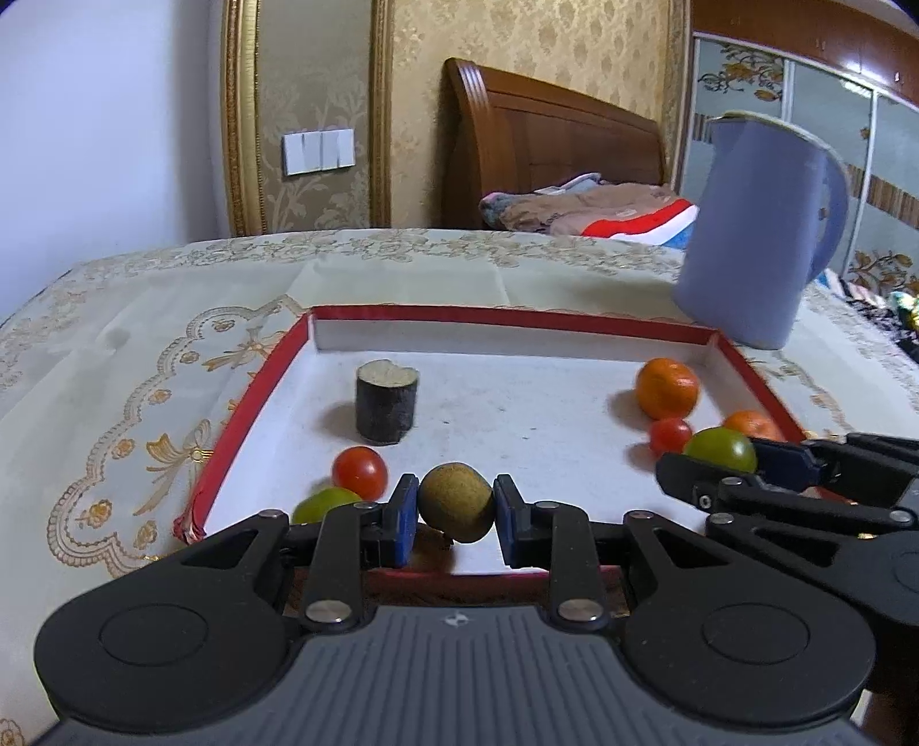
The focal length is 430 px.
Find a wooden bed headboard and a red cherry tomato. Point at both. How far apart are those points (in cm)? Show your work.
Wooden bed headboard: pixel (524, 135), depth ≈ 117.9 cm
Red cherry tomato: pixel (359, 470), depth ≈ 18.4 cm
Gap in the image plane ≈ 84.9 cm
Depth gap = 117.9 − 18.4 = 99.5 cm
Straight-line distance = √(gap in the image plane² + depth gap²) = √(84.9² + 99.5²) = 130.8 cm
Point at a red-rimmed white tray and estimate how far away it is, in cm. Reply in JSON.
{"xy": [524, 395], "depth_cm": 26.9}
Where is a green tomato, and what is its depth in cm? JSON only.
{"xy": [722, 446], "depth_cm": 14.7}
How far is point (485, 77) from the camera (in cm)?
101.3
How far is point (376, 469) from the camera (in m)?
0.19
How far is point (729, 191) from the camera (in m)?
0.33
